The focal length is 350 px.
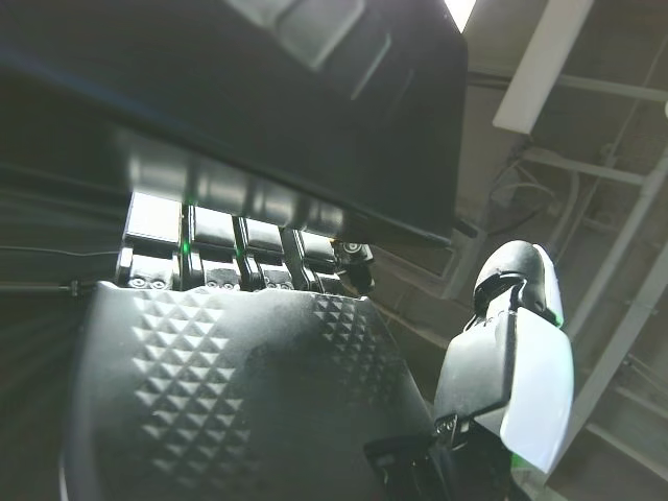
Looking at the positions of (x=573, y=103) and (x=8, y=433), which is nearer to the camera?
(x=8, y=433)

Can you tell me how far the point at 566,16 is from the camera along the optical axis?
1563 millimetres

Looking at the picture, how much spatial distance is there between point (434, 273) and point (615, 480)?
5.776 feet

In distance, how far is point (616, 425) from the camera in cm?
211.9

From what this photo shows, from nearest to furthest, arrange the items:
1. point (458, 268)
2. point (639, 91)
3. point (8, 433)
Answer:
1. point (8, 433)
2. point (639, 91)
3. point (458, 268)

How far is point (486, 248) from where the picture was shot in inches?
92.26

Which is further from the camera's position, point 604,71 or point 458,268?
point 458,268

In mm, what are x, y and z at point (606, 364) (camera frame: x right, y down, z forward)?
(1564, 534, 2032)

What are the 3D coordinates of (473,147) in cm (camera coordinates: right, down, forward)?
(83.9, -83.3, 225.7)

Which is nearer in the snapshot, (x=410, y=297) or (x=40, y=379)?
(x=40, y=379)

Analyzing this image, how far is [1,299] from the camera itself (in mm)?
451

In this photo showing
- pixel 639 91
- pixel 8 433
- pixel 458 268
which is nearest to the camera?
pixel 8 433

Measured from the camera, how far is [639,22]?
1652 millimetres

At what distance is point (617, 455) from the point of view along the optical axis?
213.5cm

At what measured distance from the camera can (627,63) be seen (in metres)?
1.71

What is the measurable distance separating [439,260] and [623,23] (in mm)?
1594

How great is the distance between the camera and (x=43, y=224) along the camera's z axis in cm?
57.8

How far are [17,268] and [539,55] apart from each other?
6.976 feet

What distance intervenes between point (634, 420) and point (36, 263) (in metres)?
2.87

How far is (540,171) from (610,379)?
1.32 meters

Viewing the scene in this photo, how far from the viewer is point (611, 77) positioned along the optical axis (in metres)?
1.76

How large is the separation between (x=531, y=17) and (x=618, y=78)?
1.988 ft

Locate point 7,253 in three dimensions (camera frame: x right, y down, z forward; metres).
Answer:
(-0.501, -0.033, 0.499)
